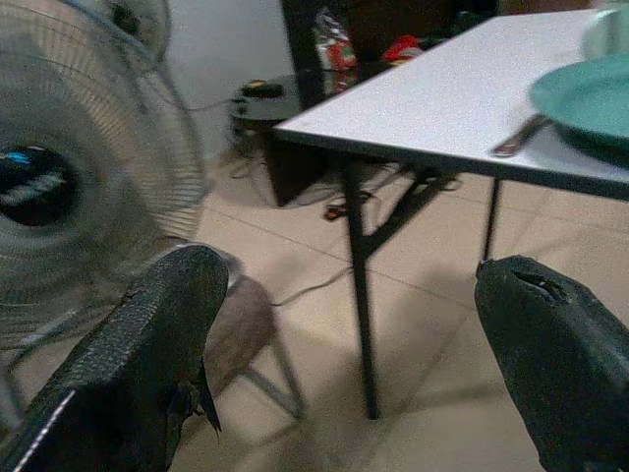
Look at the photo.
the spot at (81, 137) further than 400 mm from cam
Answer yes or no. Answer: Yes
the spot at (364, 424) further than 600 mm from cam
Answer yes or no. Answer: Yes
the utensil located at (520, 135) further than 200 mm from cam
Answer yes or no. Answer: Yes
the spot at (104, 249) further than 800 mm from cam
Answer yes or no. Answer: No
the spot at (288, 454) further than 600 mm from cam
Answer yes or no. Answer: Yes
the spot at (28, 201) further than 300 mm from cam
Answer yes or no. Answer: Yes
